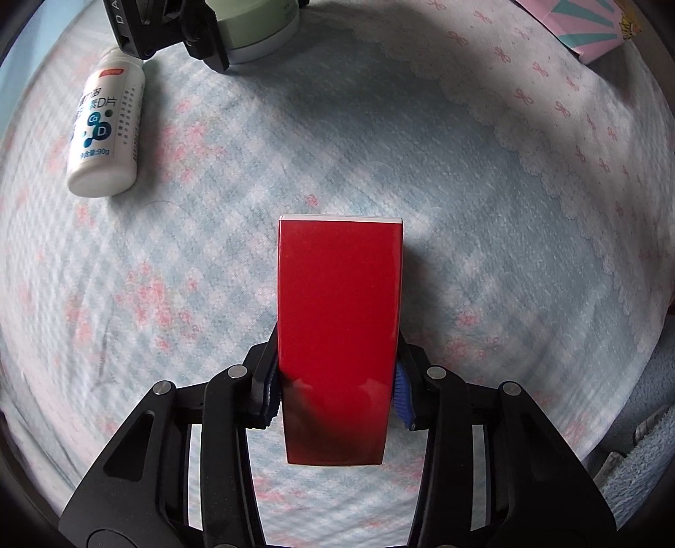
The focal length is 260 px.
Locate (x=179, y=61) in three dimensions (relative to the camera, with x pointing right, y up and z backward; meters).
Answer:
(-0.107, 0.134, -0.113)

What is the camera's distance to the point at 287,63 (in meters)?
0.11

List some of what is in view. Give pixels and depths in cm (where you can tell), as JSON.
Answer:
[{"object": "pink striped box", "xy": [591, 30]}, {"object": "white pill bottle", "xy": [105, 135]}, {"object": "blue checked bedspread", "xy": [464, 168], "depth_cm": 11.4}, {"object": "red box", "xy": [339, 337], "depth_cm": 8.2}]

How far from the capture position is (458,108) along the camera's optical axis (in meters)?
0.11

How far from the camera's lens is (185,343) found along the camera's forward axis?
120mm

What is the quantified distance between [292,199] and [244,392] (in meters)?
0.08

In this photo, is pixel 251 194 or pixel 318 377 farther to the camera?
pixel 251 194

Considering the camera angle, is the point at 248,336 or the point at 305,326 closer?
the point at 305,326

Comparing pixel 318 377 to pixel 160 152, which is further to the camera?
pixel 160 152

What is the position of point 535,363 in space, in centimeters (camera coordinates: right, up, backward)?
(12.0, -6.4, -11.3)

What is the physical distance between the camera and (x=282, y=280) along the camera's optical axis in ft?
0.27

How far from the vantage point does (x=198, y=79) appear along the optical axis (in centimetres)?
11.2

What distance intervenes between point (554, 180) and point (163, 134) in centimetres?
23.5

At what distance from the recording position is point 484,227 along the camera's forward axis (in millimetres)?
114

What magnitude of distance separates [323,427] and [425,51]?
19.6 cm

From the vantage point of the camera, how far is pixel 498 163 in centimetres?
11.3

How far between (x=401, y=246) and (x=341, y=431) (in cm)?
7.1

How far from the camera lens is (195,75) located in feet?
0.37
